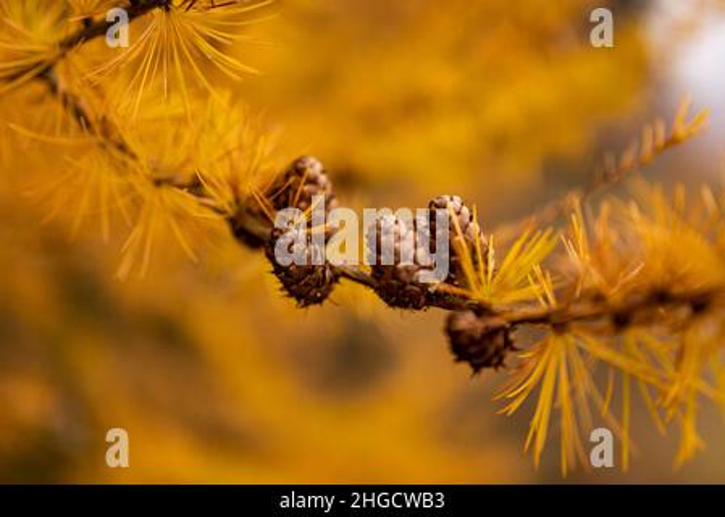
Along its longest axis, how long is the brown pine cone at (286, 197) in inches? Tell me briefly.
The longest measurement of the brown pine cone at (286, 197) is around 1.0 in.
